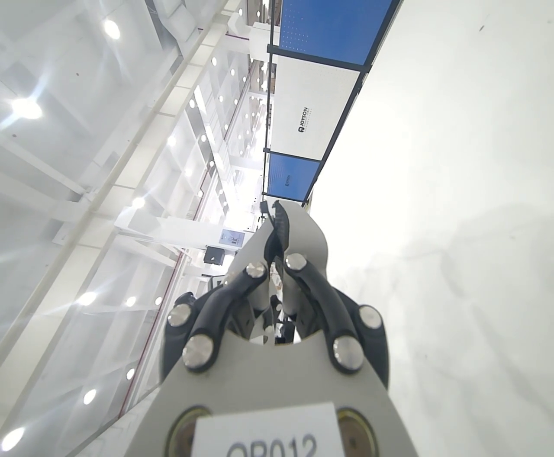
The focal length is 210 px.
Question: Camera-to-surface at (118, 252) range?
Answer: about 5.22 meters

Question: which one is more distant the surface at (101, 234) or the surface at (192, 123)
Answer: the surface at (192, 123)

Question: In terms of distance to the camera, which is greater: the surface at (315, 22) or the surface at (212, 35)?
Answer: the surface at (212, 35)

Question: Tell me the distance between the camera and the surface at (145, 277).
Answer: about 6.15 meters

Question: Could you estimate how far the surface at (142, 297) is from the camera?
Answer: about 6.08 meters

